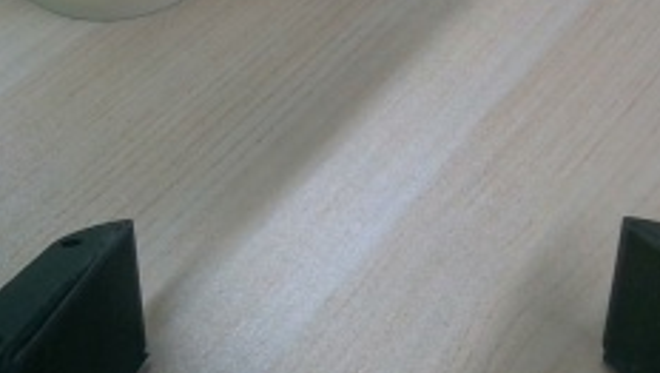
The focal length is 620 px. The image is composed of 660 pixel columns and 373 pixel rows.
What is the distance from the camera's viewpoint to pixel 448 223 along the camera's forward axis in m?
0.116

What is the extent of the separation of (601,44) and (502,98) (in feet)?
0.098

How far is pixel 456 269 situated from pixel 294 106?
48mm

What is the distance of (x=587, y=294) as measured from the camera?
10.9 centimetres

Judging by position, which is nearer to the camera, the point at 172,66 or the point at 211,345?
the point at 211,345

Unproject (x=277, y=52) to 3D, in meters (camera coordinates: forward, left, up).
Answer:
(0.138, 0.012, 0.030)

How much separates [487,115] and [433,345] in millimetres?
52

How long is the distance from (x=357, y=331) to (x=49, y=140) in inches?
2.87

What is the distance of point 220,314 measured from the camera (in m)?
0.106

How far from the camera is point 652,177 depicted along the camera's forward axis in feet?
0.402

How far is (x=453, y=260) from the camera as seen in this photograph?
0.112 meters

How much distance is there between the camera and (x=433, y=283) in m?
0.110

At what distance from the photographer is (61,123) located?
0.417 ft

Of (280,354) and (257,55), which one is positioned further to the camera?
(257,55)

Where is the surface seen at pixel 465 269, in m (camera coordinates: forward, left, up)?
(0.111, -0.024, -0.015)

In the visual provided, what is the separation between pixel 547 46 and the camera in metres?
0.141

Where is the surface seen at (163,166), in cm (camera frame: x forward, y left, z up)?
(12.2, 3.3, 0.4)

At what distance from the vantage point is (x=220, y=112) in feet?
0.424

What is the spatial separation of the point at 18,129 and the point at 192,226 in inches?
1.72

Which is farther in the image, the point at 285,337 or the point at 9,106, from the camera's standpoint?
the point at 9,106
